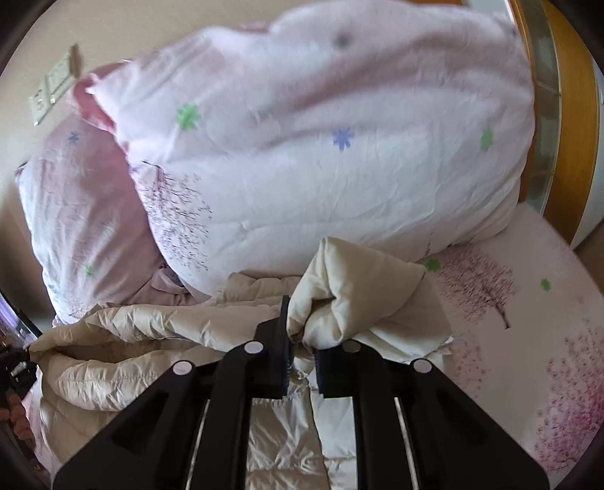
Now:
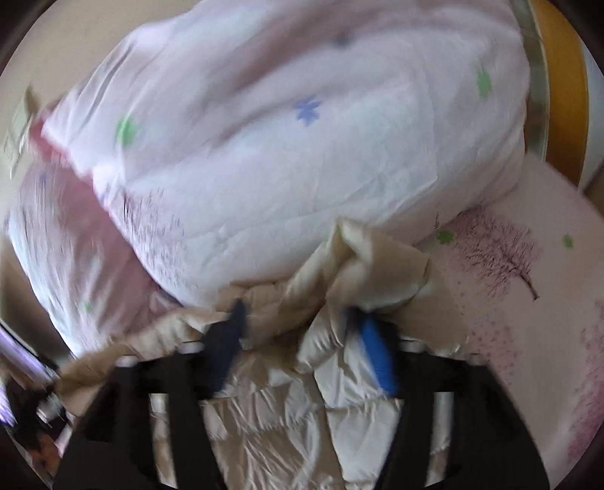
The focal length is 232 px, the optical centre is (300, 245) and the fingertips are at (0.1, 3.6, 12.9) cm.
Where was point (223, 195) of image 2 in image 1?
[255, 192]
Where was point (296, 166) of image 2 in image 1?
[324, 181]
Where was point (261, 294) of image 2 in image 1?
[268, 286]
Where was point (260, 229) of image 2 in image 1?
[280, 227]
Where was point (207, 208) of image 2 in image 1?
[238, 201]
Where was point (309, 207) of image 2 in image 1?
[327, 216]
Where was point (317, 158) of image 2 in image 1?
[342, 177]
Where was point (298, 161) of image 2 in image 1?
[326, 177]
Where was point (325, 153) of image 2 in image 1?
[350, 175]
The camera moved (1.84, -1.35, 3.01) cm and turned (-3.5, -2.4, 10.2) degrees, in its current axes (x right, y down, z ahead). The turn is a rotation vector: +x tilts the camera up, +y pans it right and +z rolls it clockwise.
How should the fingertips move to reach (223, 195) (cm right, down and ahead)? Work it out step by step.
Match in image 1: (255, 192)
Lens distortion: too large to triangulate
Estimated depth ~ 15.9 cm
Right of the camera ~ -5.6 cm
Down from the camera ~ -3.6 cm
From the fingertips = (right, down, depth) - fingertips = (-5.6, -3.6, 15.9) - (0.1, 3.6, 12.9) = (-5.7, -7.2, 3.0) cm
Between the fingers? no
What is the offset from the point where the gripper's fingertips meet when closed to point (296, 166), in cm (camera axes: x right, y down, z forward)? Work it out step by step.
Match in image 1: (324, 181)
Lens distortion: small
Without the rotation = (324, 181) rotated by (3.5, 2.4, -10.2) degrees = (321, 161)
Shift in x = 321 - 296 = 25 px
Pixels from centre = 321 - 300 = 21 px
Depth = (focal length * move right - pixels from centre * move ahead) / shift = (232 * 1.84 - 21 * 3.01) / 25 = (426.88 - 63.21) / 25 = 363.67 / 25 = 14.5 cm
Right of the camera ~ -0.2 cm
Down from the camera ~ -5.2 cm
From the fingertips = (right, down, depth) - fingertips = (-0.2, -5.2, 14.5) - (0.1, 3.6, 12.9) = (-0.3, -8.8, 1.6) cm
Between the fingers? no
